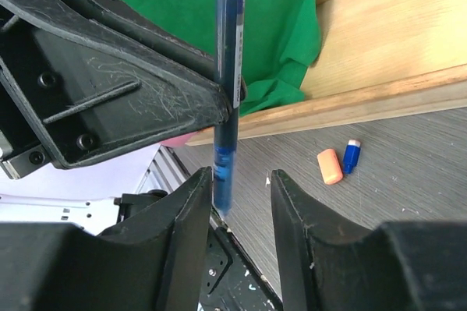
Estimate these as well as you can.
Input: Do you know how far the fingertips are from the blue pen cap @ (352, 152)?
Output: 24.3 cm
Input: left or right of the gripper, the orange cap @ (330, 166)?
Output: right
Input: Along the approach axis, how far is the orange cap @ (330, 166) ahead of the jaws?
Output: 12.7 cm
